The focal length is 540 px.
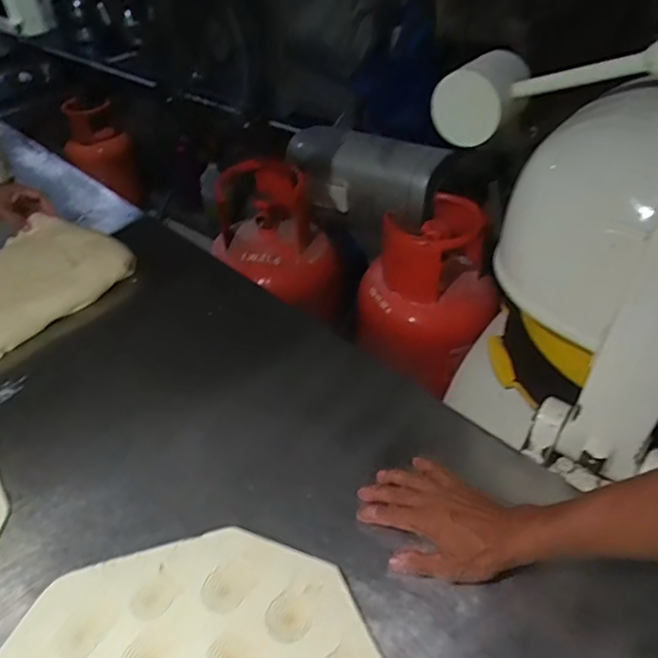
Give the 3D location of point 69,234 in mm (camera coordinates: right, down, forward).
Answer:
(-443, -161, 926)

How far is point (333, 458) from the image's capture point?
0.635 metres

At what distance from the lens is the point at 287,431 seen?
2.195 feet

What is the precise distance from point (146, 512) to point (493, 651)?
37.6cm

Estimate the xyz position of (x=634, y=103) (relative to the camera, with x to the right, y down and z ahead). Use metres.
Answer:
(0.351, -0.259, 0.622)

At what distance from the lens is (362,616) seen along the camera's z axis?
19.61 inches

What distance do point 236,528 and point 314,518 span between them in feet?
0.270

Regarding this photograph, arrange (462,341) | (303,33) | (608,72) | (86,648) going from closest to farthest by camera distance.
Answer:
(86,648) < (608,72) < (462,341) < (303,33)

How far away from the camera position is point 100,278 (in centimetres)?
85.7

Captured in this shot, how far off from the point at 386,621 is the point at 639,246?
0.432m

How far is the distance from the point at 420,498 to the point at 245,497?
0.639 feet

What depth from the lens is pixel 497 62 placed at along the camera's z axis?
0.750m

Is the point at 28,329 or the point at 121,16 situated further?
the point at 121,16

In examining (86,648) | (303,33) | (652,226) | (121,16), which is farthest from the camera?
(121,16)

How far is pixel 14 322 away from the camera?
798 mm

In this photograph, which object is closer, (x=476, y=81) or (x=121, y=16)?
(x=476, y=81)

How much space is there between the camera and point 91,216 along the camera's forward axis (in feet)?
3.621

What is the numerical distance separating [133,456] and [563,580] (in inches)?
19.34

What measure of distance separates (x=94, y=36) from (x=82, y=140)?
0.481 meters

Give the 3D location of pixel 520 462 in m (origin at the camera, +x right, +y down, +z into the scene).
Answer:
(0.224, 0.156, 0.633)

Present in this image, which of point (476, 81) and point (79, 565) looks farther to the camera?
point (476, 81)

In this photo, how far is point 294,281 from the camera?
1.134 meters

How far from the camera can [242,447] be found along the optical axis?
26.00 inches
